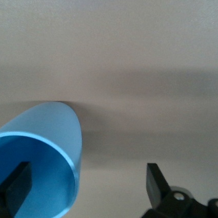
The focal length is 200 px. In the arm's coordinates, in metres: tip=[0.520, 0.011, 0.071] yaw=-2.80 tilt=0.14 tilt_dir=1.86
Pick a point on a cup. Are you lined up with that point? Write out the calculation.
Cup: pixel (49, 130)
Spot straight below the gripper: (94, 129)
Gap right in the image ≈ -0.028 m
Gap up in the image ≈ 0.040 m
Image right, in the arm's axes = (cos(yaw), sin(yaw)) = (cos(-2.80), sin(-2.80)) = (-0.942, -0.335)
Image up, in the arm's axes = (-sin(yaw), cos(yaw)) = (0.335, -0.942)
Move = gap right · image right + gap up · image up = -0.028 · (-0.942, -0.335) + 0.040 · (0.335, -0.942) = (0.040, -0.028) m
New position = tip + move = (0.520, 0.011) + (0.040, -0.028) = (0.560, -0.017) m
Length of the move = √(0.040² + (-0.028)²) = 0.049 m
Lined up (within 0.02 m)? 0.049 ≥ 0.02, so no
